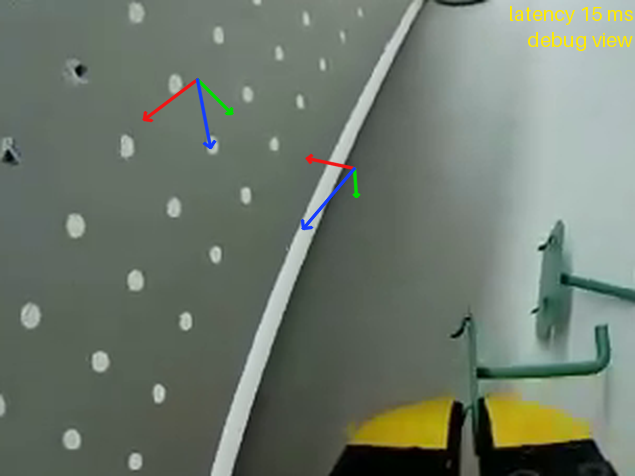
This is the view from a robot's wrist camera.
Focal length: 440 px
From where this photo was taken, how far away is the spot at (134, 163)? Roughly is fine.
roughly 12 centimetres
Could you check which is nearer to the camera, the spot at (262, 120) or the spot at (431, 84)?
the spot at (262, 120)
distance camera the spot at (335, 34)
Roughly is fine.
roughly 20 centimetres
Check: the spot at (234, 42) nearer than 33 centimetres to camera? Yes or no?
yes
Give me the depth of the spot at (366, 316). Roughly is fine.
roughly 17 centimetres
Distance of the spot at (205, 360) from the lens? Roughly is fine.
roughly 15 centimetres
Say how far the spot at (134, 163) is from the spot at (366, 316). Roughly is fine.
roughly 10 centimetres
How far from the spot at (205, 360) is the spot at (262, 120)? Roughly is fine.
roughly 9 centimetres
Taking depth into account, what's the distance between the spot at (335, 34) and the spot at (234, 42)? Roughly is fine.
roughly 8 centimetres
